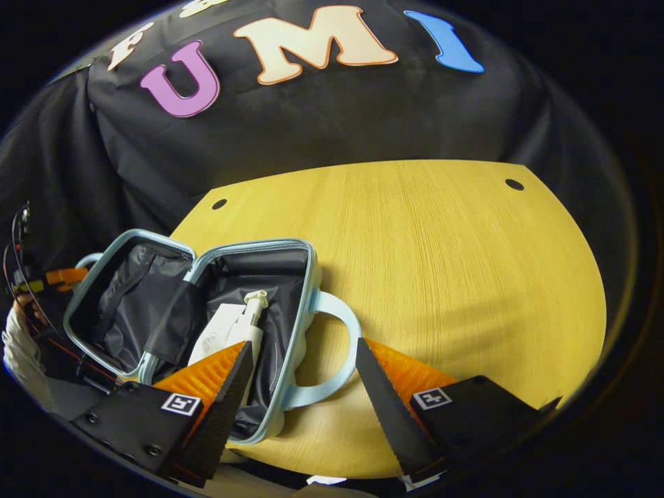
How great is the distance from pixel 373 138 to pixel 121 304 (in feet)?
2.60

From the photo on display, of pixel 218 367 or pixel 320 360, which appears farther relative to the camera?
pixel 320 360

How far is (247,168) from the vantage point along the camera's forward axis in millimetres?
639

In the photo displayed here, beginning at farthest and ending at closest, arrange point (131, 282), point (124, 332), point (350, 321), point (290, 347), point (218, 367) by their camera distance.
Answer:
1. point (131, 282)
2. point (124, 332)
3. point (350, 321)
4. point (290, 347)
5. point (218, 367)

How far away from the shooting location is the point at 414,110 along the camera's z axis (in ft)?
1.51

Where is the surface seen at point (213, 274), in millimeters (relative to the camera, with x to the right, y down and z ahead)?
(-215, 53, 361)

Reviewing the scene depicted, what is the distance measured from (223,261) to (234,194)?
1.314 feet

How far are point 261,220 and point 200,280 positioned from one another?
0.751 feet

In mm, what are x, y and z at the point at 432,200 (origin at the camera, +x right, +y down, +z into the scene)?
(220, -119, 436)

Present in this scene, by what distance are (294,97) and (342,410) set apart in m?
0.73

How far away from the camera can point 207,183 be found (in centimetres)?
68.3

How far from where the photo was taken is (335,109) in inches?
19.15

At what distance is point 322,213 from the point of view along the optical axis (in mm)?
473

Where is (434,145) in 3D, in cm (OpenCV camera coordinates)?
(31.2, -34.2, 53.8)

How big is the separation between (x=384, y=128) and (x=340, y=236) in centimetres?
39.5

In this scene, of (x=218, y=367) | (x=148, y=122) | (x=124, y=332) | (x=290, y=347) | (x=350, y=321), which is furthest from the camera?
(x=148, y=122)

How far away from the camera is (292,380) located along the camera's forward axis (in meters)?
0.19

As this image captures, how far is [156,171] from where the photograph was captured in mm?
611

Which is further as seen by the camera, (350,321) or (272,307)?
(272,307)

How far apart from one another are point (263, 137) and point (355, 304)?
1.875 feet

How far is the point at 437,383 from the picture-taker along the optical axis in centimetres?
8.2

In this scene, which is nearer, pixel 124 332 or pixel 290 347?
pixel 290 347

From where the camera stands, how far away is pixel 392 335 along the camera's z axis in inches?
10.23
